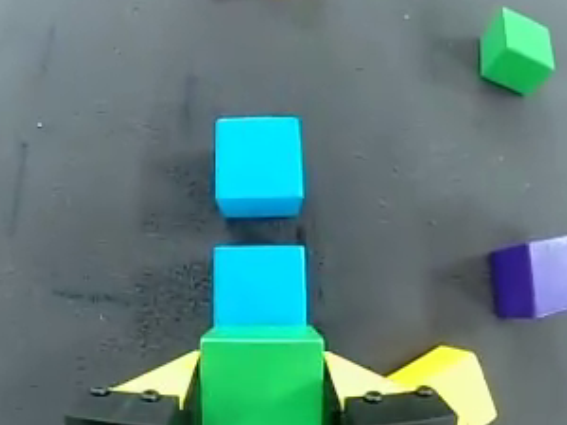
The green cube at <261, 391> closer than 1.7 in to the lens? No.
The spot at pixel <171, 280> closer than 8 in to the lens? Yes.
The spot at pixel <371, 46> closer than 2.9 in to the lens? No.
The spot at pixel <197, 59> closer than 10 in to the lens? Yes.
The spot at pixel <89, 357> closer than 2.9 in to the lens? No.
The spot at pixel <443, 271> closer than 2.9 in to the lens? No.
